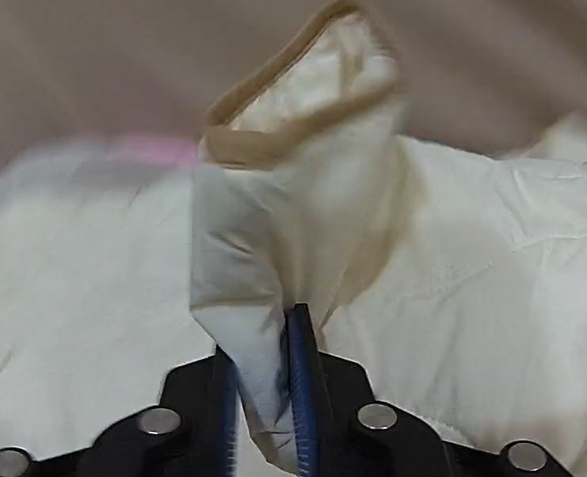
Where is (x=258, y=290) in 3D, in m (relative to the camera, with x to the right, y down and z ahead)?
(-0.007, 0.011, 0.104)

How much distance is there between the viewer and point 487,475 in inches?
2.66

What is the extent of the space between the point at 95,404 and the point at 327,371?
25.2 centimetres

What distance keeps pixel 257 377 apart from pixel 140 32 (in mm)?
325

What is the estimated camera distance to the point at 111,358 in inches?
12.32

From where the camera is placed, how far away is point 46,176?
44.1cm

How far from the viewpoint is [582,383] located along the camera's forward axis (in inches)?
6.74

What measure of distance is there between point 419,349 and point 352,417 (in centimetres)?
16.7

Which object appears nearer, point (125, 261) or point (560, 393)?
point (560, 393)

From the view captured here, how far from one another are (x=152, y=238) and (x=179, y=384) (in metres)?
0.31

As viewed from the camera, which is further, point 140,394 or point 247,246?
point 140,394

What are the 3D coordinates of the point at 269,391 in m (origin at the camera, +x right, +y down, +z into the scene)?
(-0.005, 0.032, 0.100)

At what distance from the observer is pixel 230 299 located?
4.04 inches

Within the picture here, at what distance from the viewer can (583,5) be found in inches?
8.32

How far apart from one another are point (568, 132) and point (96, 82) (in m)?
0.39

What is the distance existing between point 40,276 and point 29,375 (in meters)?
0.10

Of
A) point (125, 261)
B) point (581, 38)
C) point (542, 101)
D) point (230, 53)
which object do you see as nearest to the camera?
point (581, 38)

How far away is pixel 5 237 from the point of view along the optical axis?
0.42m

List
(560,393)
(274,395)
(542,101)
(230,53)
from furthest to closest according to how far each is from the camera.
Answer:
1. (230,53)
2. (542,101)
3. (560,393)
4. (274,395)

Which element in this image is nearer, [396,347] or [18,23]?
[396,347]

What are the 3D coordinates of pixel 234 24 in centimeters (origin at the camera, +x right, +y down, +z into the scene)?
(-3.8, -14.4, 30.7)

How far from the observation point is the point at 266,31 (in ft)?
0.99

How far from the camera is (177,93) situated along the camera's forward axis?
0.38 m
